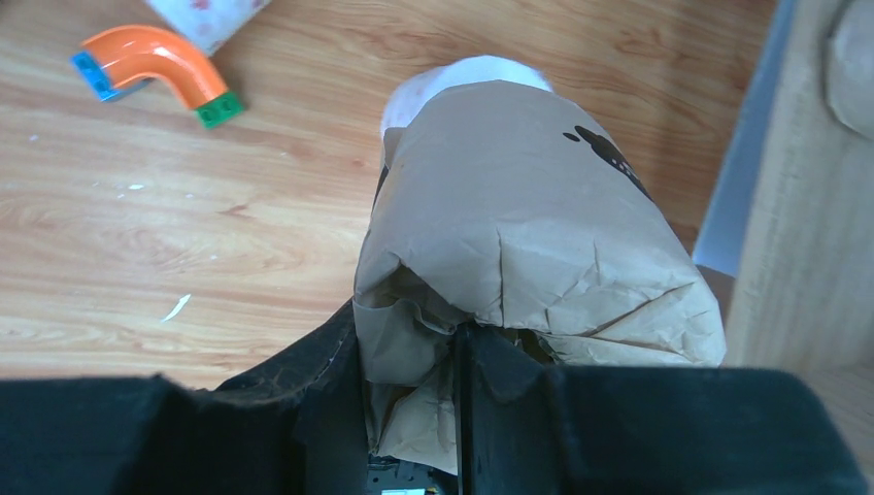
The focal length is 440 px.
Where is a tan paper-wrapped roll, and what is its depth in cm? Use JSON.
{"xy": [519, 239], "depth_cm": 8.9}
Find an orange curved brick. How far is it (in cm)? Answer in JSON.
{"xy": [137, 52], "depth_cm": 29.3}
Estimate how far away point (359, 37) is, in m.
0.363
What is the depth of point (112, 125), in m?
0.330
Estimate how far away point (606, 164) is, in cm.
11.9
